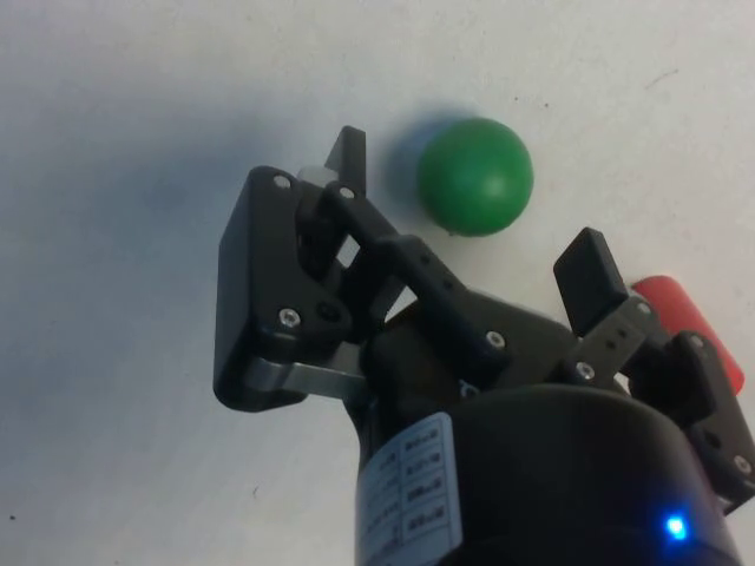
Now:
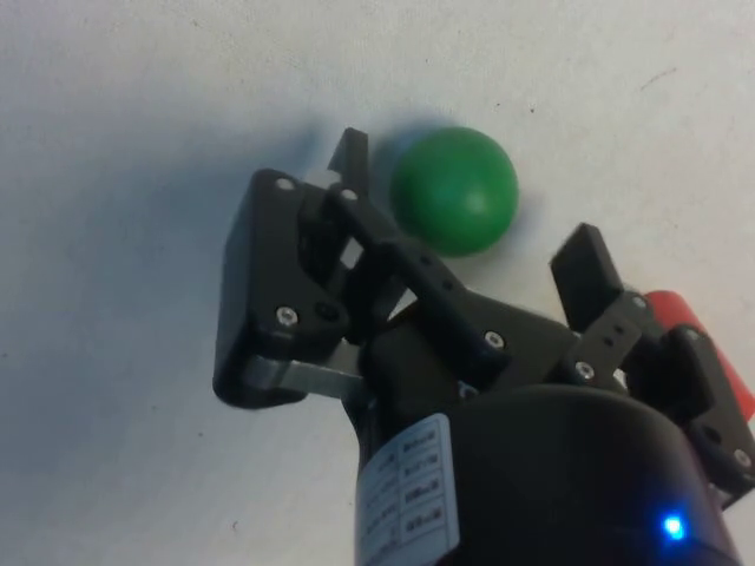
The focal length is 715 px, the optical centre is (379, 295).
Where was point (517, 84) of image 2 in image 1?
[533, 81]
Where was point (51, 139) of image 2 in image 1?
[112, 121]
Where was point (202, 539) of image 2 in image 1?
[225, 500]
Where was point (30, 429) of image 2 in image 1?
[73, 390]
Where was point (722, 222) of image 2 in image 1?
[717, 213]
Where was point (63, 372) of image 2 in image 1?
[107, 336]
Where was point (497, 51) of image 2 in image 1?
[516, 50]
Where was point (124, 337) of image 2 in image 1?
[165, 306]
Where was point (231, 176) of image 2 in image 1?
[272, 158]
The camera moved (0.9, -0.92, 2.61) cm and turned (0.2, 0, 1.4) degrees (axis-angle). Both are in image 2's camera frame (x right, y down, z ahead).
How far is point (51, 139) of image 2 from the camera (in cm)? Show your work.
In image 1: (112, 121)
Lens distortion: small
With the camera's turn undone = (112, 121) rotated by (-0.2, 0, -1.4) degrees = (108, 130)
Shift in x = 108 − 51 = 57 px
Pixels from centre = 108 − 379 = -271 px
Depth = (focal length × move right − pixels from centre × move ahead) ÷ shift = (715 × 0.9 − (-271) × 2.61) ÷ 57 = (643.5 − (-707.31)) ÷ 57 = 1350.81 ÷ 57 = 23.7 cm
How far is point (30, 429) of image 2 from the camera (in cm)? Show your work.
In image 1: (73, 390)
Lens distortion: small
With the camera's turn undone = (73, 390) rotated by (-0.2, 0, -1.4) degrees = (75, 400)
Shift in x = 75 − 30 = 45 px
Pixels from centre = 75 − 379 = -304 px
Depth = (focal length × move right − pixels from centre × move ahead) ÷ shift = (715 × 0.9 − (-304) × 2.61) ÷ 45 = (643.5 − (-793.44)) ÷ 45 = 1436.94 ÷ 45 = 31.9 cm
